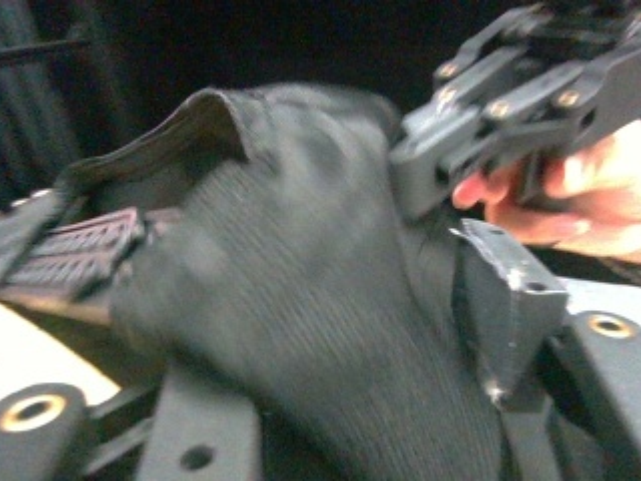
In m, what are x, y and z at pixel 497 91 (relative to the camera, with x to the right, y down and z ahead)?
(0.074, -0.063, 0.177)

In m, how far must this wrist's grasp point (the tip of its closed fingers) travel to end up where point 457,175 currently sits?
0.054

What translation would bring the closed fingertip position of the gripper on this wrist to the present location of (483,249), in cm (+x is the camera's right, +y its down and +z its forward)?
(1.5, -0.5, -2.8)

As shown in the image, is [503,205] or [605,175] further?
[503,205]

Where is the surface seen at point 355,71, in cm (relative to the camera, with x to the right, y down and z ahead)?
(6.0, -28.5, 72.6)

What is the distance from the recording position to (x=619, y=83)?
5.95 inches

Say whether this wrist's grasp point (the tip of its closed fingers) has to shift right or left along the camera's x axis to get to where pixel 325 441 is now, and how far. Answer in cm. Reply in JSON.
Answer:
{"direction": "left", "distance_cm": 1.7}

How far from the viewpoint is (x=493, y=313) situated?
7.7 cm

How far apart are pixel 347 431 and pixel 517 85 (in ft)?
0.555

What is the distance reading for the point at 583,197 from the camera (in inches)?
8.02

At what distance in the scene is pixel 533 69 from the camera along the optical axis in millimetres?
175

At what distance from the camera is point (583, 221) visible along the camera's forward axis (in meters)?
0.198

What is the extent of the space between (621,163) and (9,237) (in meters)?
2.284

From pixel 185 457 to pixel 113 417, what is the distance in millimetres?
22

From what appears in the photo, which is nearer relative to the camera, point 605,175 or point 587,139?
point 587,139

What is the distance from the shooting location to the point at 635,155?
180 millimetres

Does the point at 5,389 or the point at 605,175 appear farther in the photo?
the point at 5,389

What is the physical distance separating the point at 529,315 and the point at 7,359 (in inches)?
20.40

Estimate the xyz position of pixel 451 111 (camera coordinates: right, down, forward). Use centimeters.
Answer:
(4.9, -4.9, 16.0)

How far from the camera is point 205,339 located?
0.066 metres

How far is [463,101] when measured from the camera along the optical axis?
16.5 centimetres

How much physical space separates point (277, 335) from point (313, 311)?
0.034 feet

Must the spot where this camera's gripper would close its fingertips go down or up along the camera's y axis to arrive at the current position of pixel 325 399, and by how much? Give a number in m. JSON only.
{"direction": "down", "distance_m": 0.017}

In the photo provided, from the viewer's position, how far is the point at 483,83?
17.0 centimetres

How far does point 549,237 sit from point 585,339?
0.155 meters

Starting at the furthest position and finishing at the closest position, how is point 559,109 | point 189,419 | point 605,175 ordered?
point 605,175 → point 559,109 → point 189,419

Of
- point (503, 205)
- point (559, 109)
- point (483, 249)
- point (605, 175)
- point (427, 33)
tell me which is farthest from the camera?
point (427, 33)
